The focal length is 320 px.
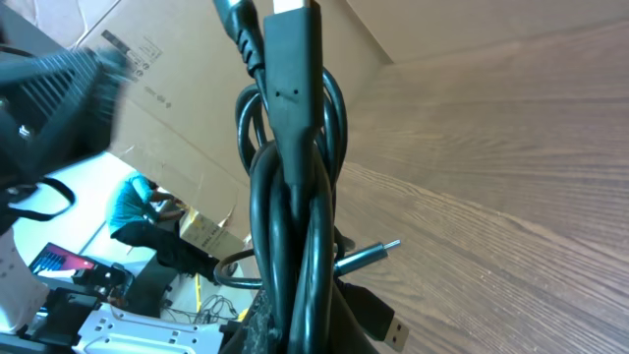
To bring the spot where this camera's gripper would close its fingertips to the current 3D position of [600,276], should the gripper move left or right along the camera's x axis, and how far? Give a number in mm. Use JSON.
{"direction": "right", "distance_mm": 298}

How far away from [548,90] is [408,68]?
18.49 inches

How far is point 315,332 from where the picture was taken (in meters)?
0.062

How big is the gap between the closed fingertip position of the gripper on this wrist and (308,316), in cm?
3.3

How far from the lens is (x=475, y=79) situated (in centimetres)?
67.5

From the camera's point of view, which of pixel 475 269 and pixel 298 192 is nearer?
pixel 298 192

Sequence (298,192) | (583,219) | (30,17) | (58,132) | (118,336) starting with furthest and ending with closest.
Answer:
(30,17) → (118,336) → (583,219) → (58,132) → (298,192)

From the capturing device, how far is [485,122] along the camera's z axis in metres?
0.578

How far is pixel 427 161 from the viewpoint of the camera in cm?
63.1

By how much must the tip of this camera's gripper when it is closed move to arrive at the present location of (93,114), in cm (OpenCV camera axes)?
(-14.4, -7.5, 11.5)

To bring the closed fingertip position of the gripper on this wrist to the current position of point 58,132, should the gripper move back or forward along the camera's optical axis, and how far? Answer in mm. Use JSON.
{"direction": "forward", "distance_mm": 100}

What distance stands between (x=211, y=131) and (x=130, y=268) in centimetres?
314.4

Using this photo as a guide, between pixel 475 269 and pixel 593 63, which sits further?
pixel 593 63

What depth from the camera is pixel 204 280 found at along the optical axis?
3.194m

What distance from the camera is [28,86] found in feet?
0.614

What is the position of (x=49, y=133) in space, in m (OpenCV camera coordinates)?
(-0.161, -0.026, 0.194)

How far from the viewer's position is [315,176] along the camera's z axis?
73mm

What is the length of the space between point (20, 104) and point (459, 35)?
2.675ft

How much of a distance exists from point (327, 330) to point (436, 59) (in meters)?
0.917

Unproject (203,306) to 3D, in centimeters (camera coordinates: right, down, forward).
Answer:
(-97.7, 118.3, 287.7)

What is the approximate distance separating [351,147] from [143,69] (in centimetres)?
58.9

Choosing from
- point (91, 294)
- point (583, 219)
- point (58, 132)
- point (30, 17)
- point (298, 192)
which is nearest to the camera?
point (298, 192)

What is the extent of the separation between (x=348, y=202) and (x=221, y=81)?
0.506 metres

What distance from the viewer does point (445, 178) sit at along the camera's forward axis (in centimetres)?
56.6

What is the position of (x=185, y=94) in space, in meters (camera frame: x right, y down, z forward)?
(-0.352, -0.224, 0.884)

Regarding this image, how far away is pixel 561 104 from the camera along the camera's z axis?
0.484m
